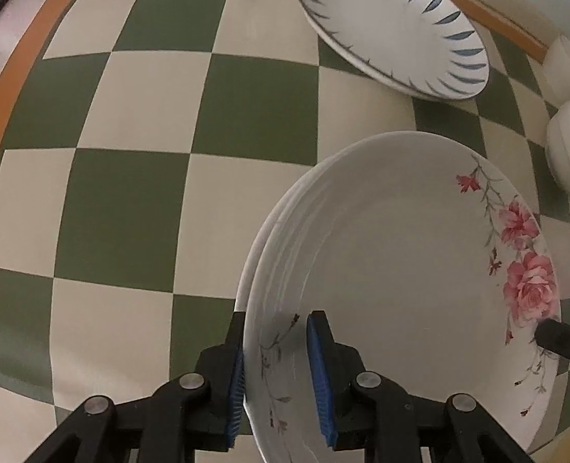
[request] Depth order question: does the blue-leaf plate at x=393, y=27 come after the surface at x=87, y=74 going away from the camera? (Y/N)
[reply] Y
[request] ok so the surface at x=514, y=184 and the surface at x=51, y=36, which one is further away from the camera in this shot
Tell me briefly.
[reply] The surface at x=514, y=184 is deeper.
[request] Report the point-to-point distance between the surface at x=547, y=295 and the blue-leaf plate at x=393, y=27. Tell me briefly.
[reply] I'd say 24.6 cm.
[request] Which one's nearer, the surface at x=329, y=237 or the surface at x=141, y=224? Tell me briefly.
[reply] Going with the surface at x=329, y=237.
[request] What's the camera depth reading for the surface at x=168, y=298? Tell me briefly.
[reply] Around 16.0 cm.
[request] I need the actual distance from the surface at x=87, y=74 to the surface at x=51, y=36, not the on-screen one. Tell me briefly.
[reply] 7.1 cm
